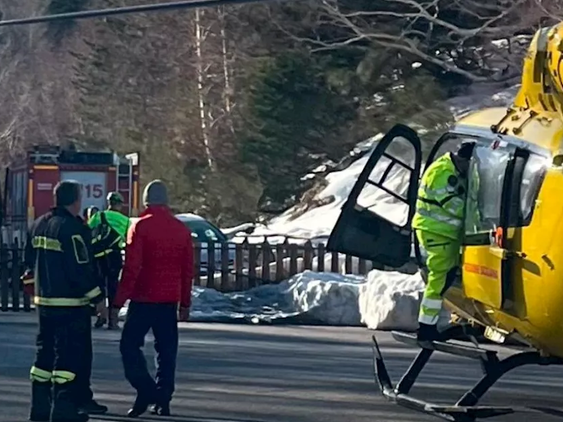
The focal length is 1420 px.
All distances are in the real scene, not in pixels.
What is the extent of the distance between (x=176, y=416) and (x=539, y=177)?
341cm

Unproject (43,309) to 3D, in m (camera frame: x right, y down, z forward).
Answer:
(-1.78, 0.73, 10.66)

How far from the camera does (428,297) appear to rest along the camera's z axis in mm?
11099

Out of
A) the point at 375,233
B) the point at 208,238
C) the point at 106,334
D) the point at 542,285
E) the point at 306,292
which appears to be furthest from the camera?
the point at 208,238

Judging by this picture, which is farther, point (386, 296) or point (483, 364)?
point (386, 296)

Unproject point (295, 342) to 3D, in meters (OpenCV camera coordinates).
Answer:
(0.18, 1.64, 17.63)

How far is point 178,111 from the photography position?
4403cm

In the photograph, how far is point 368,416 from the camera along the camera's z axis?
36.0ft

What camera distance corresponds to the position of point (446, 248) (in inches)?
434

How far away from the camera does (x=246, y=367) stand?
47.7ft

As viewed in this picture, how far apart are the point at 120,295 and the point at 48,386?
2.84ft

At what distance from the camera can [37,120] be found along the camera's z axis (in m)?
59.1

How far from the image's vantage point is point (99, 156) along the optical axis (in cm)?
3130

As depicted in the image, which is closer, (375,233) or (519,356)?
(519,356)

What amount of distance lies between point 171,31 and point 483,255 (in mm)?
33840

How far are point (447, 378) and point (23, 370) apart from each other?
4189 millimetres

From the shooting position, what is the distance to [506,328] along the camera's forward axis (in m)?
10.6

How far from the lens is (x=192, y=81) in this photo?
142ft

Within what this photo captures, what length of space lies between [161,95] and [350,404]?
115ft

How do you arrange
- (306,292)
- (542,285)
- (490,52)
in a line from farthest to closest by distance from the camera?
1. (490,52)
2. (306,292)
3. (542,285)

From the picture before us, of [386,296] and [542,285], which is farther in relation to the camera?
[386,296]

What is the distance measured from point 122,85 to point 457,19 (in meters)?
14.6

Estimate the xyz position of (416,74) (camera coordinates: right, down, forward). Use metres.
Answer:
(3.52, -3.56, 37.09)
